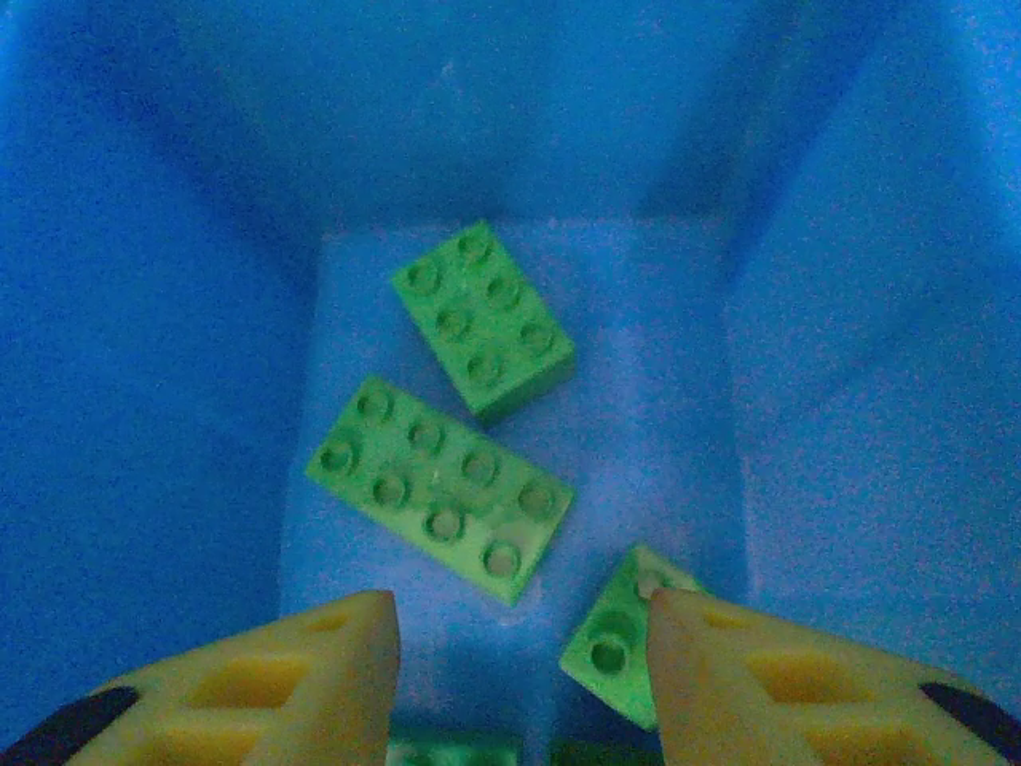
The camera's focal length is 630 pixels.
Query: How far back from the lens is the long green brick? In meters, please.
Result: Roughly 0.155 m.
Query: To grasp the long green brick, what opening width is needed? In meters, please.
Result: 0.031 m, roughly.
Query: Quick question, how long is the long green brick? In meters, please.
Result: Roughly 0.063 m at its longest.
